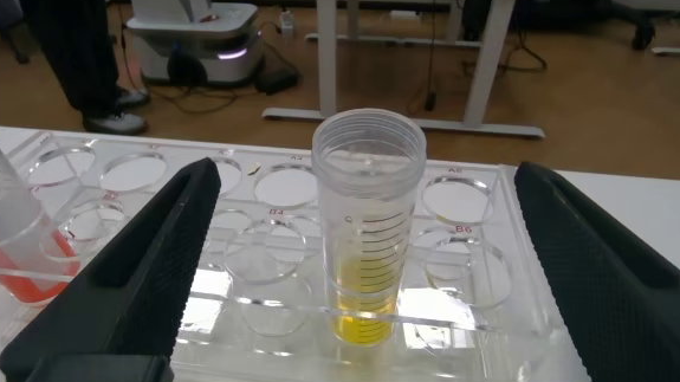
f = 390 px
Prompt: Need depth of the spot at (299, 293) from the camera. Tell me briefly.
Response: 0.2 meters from the camera.

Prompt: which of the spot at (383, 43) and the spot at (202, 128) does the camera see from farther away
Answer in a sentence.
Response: The spot at (383, 43) is further away.

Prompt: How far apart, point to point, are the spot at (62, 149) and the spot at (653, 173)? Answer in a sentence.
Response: It's about 1.8 meters.

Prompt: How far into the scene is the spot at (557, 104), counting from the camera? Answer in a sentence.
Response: It's 1.8 meters away.

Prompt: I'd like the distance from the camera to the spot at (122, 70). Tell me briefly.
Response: 2.1 meters, roughly.

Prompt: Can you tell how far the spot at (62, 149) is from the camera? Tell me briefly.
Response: About 0.2 meters.

